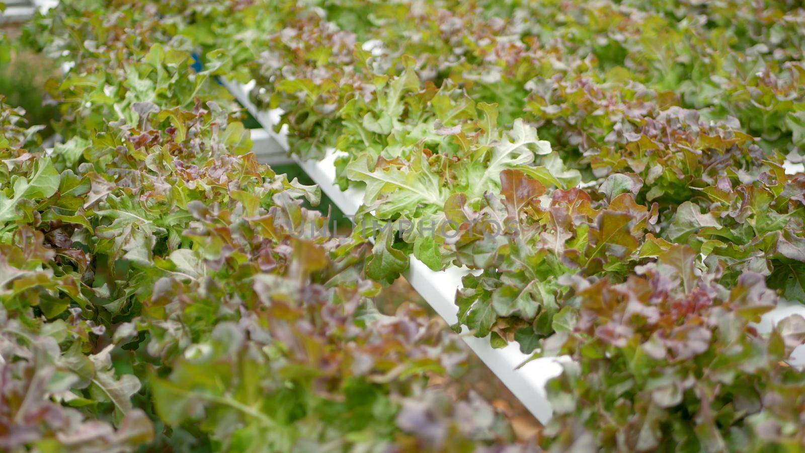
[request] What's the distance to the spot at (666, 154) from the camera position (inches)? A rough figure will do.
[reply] 57 in
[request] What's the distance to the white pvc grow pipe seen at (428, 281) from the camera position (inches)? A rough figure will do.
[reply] 53 in
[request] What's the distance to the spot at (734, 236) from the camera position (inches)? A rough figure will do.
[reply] 52 in
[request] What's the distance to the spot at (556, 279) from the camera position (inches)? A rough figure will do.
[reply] 48 in
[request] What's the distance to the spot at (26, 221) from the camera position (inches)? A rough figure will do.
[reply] 51 in
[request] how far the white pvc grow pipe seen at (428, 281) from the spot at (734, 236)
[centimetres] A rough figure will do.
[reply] 42 cm
